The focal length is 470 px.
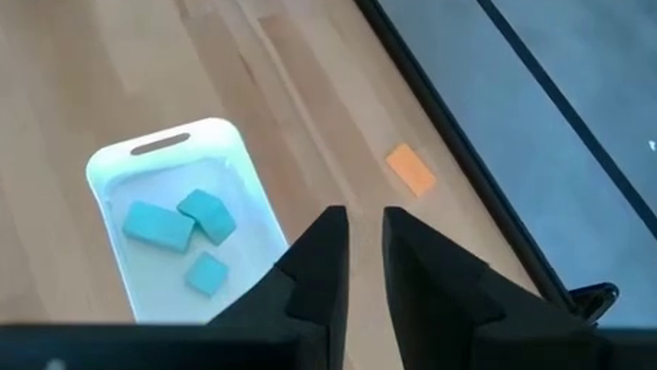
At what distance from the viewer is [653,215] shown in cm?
184.1

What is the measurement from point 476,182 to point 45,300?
49.3 cm

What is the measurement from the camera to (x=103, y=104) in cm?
50.5

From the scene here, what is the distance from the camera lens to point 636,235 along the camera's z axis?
177.9 centimetres

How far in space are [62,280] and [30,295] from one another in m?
0.029

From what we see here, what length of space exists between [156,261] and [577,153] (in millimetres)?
1823

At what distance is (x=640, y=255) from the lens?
1.751 meters

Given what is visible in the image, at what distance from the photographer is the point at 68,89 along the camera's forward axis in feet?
1.637

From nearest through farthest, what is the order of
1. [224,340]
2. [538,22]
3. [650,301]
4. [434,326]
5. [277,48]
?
[224,340] < [434,326] < [277,48] < [650,301] < [538,22]

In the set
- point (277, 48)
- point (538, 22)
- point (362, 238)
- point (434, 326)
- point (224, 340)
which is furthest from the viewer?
point (538, 22)

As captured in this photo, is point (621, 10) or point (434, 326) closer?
point (434, 326)

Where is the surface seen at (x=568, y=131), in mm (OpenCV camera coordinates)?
(969, -217, 1889)

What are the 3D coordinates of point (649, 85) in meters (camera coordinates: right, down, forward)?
(1.461, -0.455, 2.120)

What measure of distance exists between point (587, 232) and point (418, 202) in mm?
1429

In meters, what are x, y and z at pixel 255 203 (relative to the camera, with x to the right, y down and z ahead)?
(-0.076, 0.019, 0.481)

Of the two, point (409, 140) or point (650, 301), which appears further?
point (650, 301)

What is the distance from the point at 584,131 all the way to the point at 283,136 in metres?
1.759

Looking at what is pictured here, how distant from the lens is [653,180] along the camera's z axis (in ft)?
6.256

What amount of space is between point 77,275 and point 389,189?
348mm

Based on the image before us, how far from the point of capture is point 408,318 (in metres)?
0.086

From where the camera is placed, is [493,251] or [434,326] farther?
[493,251]

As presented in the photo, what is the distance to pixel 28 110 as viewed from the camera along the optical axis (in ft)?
1.575

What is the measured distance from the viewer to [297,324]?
0.193 feet
